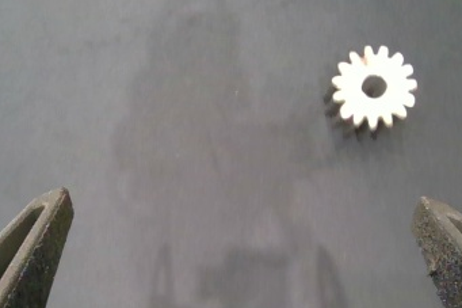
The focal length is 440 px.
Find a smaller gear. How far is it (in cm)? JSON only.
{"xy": [373, 98], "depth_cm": 28.3}
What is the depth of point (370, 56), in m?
0.27
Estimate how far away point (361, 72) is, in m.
0.27
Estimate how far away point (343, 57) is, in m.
0.30
